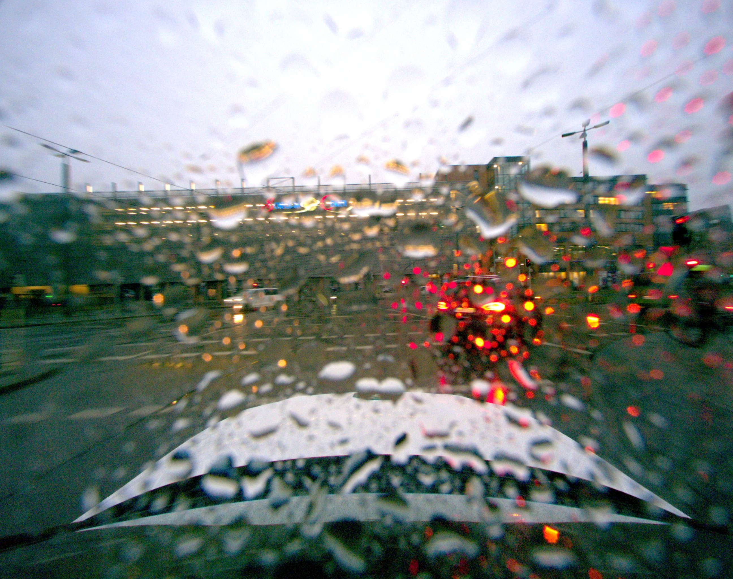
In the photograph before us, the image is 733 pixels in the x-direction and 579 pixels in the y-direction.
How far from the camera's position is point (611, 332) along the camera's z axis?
8.33m

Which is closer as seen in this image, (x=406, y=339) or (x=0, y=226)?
(x=406, y=339)

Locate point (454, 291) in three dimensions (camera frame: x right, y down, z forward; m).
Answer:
(2.06, 0.08, 6.82)

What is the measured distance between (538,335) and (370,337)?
5.10 metres

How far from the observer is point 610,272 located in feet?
214

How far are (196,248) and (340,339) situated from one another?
198 feet

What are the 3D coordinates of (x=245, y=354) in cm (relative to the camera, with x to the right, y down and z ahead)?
(-306, 159, 667)

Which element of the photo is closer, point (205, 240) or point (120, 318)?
point (120, 318)

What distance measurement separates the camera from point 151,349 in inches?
277

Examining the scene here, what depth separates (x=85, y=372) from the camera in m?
5.29

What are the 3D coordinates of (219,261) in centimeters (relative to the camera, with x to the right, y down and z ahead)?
(-3137, -543, 5634)

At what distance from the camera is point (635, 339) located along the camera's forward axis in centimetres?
724

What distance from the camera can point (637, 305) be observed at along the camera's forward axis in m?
12.9

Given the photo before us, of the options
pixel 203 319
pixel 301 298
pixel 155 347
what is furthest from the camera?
pixel 301 298

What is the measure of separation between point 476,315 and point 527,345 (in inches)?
70.7

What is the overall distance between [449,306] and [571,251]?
72033 mm

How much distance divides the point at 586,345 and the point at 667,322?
2.23 metres

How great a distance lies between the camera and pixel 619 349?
6224 millimetres

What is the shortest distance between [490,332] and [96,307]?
1806 inches

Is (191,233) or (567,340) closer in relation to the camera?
(567,340)

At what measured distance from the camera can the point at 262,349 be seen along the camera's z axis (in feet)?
22.8

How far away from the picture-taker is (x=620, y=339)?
24.0 feet

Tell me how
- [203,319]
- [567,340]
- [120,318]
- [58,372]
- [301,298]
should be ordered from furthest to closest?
[301,298], [203,319], [120,318], [567,340], [58,372]
